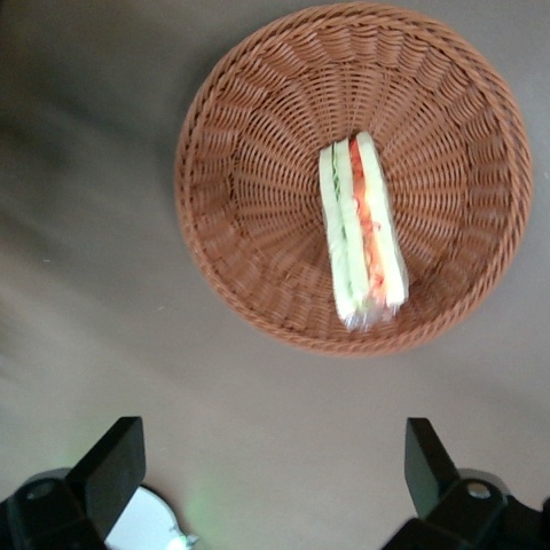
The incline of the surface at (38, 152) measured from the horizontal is 0 deg.
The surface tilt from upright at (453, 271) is 32 deg.
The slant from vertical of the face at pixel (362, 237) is 47 deg.
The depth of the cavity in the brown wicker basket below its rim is 4.5 centimeters.
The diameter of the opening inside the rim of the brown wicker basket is 27.3 centimeters.
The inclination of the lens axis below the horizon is 64 deg.
